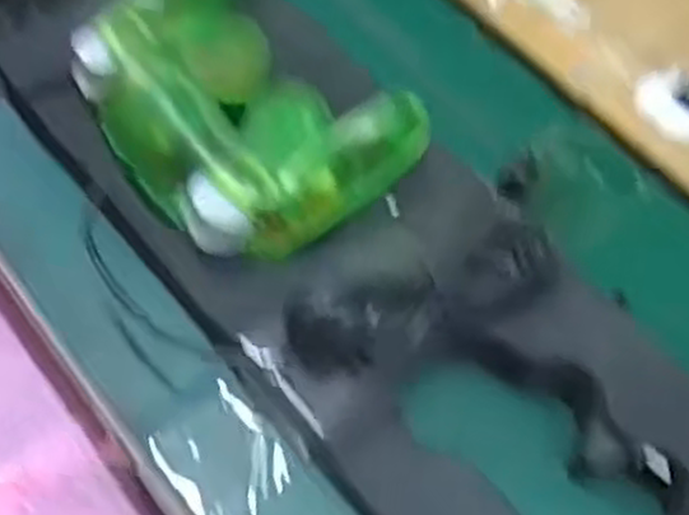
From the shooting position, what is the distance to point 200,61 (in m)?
0.40

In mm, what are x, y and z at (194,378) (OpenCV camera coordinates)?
(-62, 49, 378)

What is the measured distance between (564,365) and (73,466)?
0.24 metres

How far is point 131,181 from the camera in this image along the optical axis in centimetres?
37.6

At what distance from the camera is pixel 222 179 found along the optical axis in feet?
1.17

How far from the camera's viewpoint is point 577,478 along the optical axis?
381mm

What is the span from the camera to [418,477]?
0.35 metres

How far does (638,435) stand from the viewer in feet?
1.18

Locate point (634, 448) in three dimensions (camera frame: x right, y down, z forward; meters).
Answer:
(0.106, 0.071, 0.360)

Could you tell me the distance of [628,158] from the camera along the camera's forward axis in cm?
44.7

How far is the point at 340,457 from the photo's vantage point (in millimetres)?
345

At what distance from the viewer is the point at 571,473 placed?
38.2cm

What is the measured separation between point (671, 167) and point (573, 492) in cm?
15.8

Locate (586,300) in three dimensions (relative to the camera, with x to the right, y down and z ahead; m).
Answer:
(0.094, 0.017, 0.382)

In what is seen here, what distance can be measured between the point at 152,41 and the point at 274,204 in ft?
0.30
